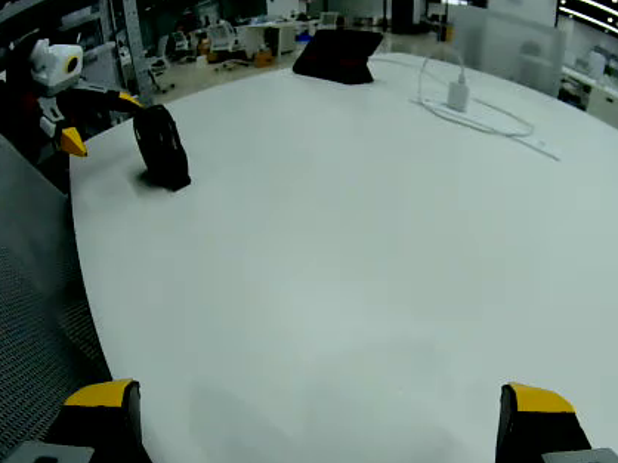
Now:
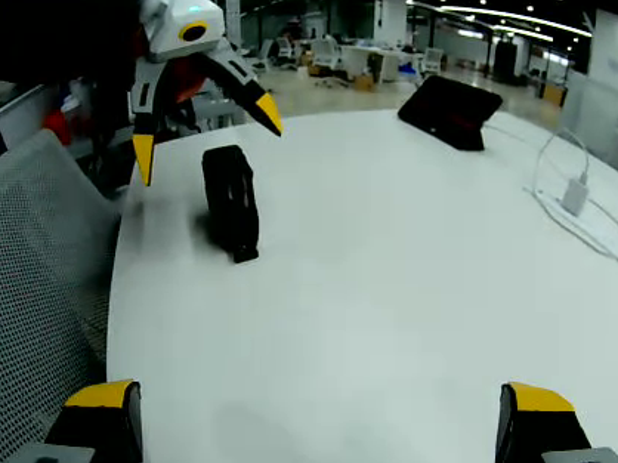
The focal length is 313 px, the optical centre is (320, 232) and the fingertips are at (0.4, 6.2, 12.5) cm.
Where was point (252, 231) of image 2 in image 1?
[182, 164]
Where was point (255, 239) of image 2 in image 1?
[186, 170]
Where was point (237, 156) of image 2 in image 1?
[161, 110]
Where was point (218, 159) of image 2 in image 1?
[146, 116]
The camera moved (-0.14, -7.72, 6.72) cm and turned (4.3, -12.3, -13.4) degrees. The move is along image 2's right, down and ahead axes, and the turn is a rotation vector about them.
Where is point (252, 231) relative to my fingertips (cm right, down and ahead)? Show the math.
Match in image 1: (182, 164)
Lens distortion: too large to triangulate
Estimated depth ≈ 29.2 cm
Right of the camera ≈ -6.5 cm
Down from the camera ≈ 0.0 cm
From the fingertips = (right, down, depth) - fingertips = (-6.5, 0.0, 29.2) - (0.4, 6.2, 12.5) = (-6.9, -6.2, 16.7) cm
Between the fingers? no
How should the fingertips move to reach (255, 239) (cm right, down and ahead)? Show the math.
Match in image 1: (186, 170)
Lens distortion: too large to triangulate
Estimated depth ≈ 29.4 cm
Right of the camera = (x - centre x) · depth / focal length = (255 - 320) · 29.4 / 313 = -6.1 cm
Down from the camera = (y - centre y) · depth / focal length = (239 - 232) · 29.4 / 313 = 0.7 cm
From the fingertips = (right, down, depth) - fingertips = (-6.1, 0.7, 29.4) - (0.4, 6.2, 12.5) = (-6.5, -5.5, 16.9) cm
Between the fingers? no
